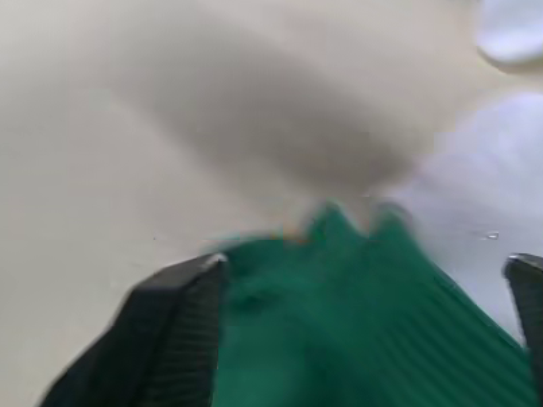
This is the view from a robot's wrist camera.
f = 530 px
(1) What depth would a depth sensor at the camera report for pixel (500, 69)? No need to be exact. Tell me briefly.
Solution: Looks like 22 cm.
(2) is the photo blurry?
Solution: yes, it's pretty blurry
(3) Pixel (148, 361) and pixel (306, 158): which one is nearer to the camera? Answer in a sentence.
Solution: Pixel (148, 361) is closer.
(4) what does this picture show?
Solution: a blurry close-up of ribbed green fabric between dark gripper fingers, over a pale surface with a shadow and some white things at the right.
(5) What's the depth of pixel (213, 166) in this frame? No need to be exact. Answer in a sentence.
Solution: It's roughly 23 cm from the lens.
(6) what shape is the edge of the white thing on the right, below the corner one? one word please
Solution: curved
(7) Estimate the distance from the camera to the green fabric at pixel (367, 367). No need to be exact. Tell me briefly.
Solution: Depth: 15 cm.
